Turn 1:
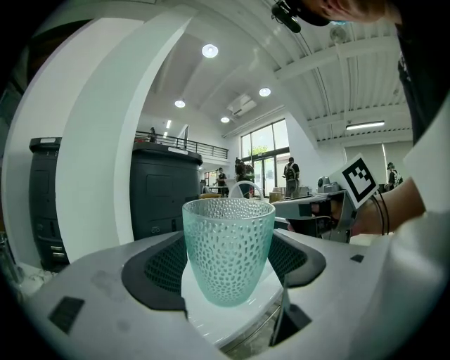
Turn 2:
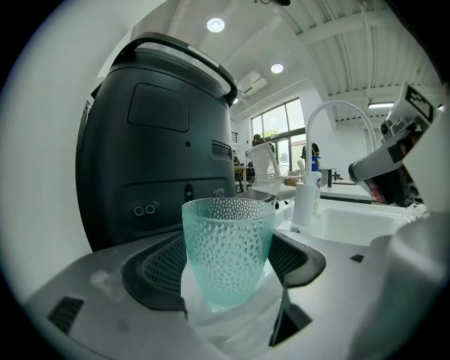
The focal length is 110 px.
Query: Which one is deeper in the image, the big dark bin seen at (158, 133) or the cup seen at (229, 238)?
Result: big dark bin
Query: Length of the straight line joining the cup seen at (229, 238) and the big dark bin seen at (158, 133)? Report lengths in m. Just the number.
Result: 0.27
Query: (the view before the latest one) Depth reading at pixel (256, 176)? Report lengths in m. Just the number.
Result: 6.13
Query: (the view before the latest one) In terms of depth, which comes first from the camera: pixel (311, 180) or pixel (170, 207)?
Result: pixel (170, 207)
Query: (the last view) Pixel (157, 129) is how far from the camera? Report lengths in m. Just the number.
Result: 0.21
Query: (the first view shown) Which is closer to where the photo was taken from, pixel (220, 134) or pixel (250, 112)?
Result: pixel (250, 112)
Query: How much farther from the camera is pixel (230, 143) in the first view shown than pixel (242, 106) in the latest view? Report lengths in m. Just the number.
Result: 1.66
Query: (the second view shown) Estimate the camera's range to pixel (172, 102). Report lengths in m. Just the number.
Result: 0.23
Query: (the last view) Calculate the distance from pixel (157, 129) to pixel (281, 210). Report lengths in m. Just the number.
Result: 0.39
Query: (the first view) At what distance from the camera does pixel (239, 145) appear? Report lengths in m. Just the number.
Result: 6.83
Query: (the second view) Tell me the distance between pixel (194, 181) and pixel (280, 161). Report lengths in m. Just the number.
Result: 5.68
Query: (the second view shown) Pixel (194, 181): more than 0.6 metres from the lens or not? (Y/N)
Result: N
